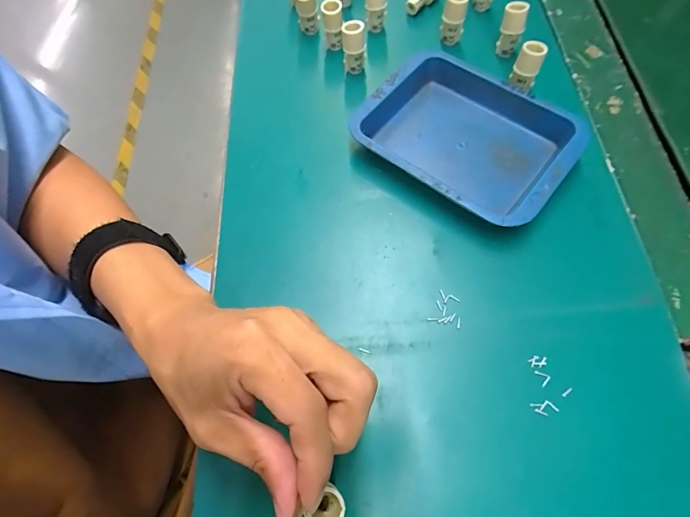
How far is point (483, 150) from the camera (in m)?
0.296
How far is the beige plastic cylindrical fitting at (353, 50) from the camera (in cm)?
34.8
